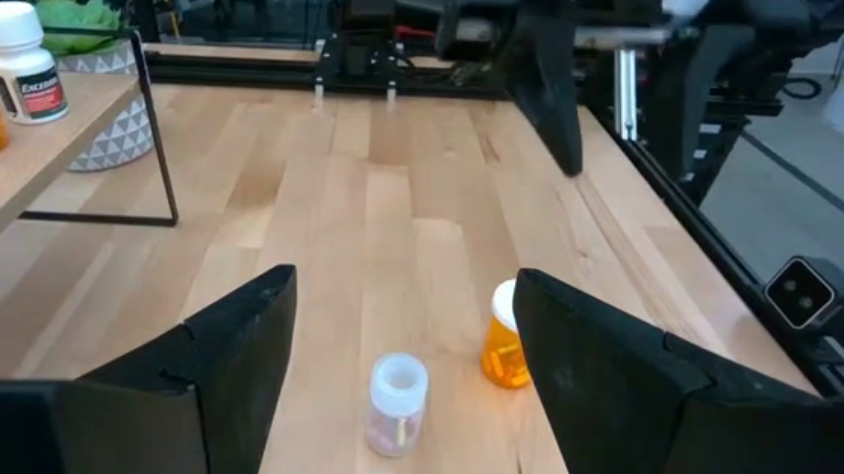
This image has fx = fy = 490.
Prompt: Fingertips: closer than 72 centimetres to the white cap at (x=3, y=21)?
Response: yep

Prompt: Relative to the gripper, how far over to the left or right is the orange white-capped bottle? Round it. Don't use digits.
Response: right eight centimetres

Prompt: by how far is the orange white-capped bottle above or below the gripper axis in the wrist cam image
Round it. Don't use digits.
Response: down fifteen centimetres

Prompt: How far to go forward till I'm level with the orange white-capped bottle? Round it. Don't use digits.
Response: eighteen centimetres

